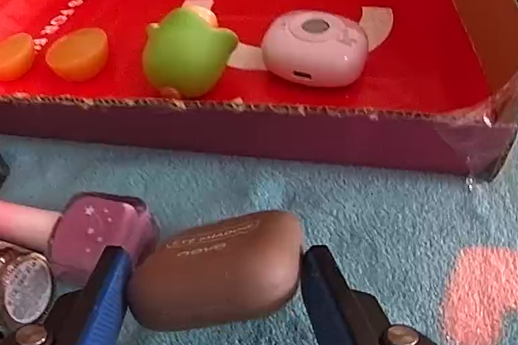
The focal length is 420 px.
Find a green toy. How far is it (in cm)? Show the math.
Position in the image: (186, 61)
Endpoints: (149, 82), (218, 25)
Span in pixels = sqrt((218 - 149)^2 + (82 - 25)^2) = 89 px
True span: about 4.2 cm
Distance from the camera = focal length * true span / span in pixels = 420 * 4.2 / 89 = 19.8 cm
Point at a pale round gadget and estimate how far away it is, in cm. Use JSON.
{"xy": [313, 51], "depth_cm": 18.2}
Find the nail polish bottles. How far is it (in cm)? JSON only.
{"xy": [70, 229], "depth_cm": 14.4}
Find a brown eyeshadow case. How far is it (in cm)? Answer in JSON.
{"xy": [217, 270], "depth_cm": 10.5}
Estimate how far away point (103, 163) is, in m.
0.19
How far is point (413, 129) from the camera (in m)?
0.13
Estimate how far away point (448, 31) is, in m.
0.19
